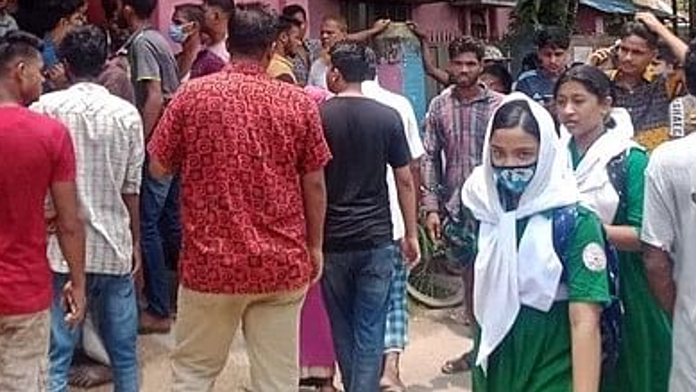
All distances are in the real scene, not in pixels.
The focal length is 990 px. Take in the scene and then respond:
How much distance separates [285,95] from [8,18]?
2877 millimetres

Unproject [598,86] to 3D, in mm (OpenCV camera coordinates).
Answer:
(924, -406, 3674)

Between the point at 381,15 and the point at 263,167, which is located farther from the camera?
the point at 381,15

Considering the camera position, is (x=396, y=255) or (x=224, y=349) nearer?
(x=224, y=349)

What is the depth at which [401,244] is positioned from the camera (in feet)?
17.1

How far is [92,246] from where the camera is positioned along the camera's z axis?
4.37 m

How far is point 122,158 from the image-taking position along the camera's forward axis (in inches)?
172

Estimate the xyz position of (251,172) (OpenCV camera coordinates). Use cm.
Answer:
(-37, -9, 376)

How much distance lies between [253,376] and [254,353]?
11 cm

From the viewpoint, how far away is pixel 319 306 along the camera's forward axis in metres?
5.45

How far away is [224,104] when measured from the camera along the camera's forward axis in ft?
12.3

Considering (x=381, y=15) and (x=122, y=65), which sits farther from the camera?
(x=381, y=15)

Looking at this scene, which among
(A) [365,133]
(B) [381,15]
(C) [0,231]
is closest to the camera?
(C) [0,231]

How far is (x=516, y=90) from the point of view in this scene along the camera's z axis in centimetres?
689

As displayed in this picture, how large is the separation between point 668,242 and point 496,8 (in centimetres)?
1143

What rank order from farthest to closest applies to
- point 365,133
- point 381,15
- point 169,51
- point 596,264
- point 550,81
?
1. point 381,15
2. point 550,81
3. point 169,51
4. point 365,133
5. point 596,264

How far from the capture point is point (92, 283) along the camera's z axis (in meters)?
4.49

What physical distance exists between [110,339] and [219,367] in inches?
30.6

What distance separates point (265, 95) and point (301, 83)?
3638 millimetres

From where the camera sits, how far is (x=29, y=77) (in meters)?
3.68

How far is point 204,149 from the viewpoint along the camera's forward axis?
3764mm

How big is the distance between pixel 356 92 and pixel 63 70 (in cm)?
156

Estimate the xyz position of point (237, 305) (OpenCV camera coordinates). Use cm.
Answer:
(-43, 42, 380)
